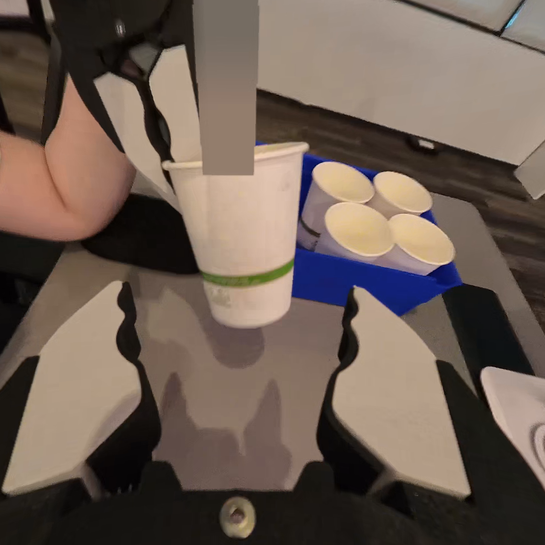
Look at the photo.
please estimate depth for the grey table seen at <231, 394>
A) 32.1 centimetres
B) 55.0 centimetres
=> A
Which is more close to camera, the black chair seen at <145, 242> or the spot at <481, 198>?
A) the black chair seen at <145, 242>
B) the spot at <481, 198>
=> A
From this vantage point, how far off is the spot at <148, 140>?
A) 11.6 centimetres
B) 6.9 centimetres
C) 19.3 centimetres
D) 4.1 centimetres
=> C
